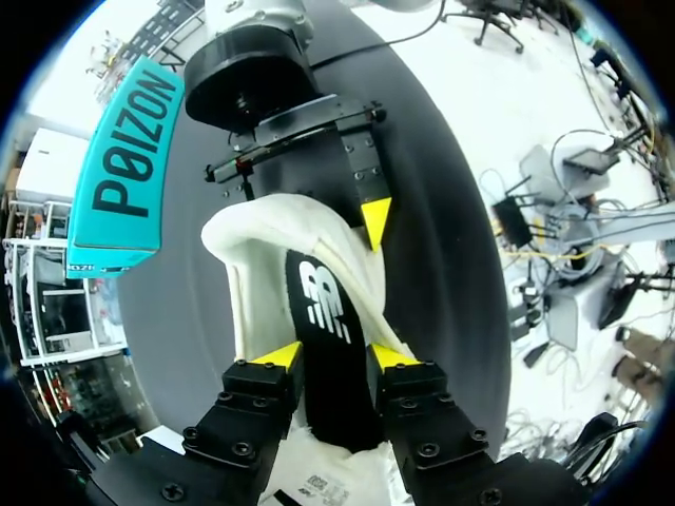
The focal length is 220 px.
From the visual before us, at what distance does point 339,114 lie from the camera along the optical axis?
0.393ft

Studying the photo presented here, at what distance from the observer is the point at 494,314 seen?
0.150m

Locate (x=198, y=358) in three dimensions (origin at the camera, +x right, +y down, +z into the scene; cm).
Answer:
(-18.8, 13.5, 23.5)

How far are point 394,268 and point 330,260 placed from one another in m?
0.097

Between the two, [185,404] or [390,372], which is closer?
[390,372]

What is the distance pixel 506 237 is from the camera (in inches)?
26.35

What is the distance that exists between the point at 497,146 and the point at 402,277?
3.574 feet

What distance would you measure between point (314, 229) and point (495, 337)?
0.573 ft

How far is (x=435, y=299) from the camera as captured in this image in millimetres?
164

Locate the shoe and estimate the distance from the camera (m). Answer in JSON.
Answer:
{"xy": [254, 274], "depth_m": 0.122}

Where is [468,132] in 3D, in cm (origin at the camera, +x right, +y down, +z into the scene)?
(62.7, -61.0, 81.2)

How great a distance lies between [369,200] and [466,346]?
14.2 cm

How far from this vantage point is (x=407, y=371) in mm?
78

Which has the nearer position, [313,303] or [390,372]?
[390,372]

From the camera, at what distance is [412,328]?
168mm

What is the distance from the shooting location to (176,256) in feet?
0.819

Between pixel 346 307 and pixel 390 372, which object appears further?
pixel 346 307

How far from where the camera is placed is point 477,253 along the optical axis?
15.6cm

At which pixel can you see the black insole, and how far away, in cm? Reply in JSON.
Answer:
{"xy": [328, 349], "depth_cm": 13.9}
